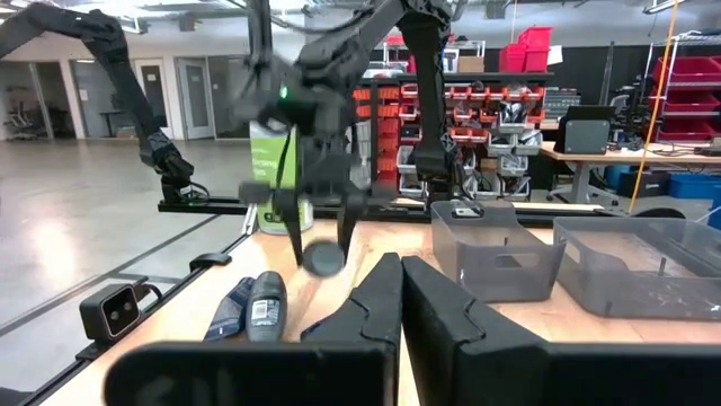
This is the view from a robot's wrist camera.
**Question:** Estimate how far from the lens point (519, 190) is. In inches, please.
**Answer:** Approx. 89.7 in

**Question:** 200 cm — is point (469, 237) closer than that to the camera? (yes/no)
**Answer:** Yes

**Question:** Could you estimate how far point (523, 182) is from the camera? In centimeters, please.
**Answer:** Approx. 226.9 cm

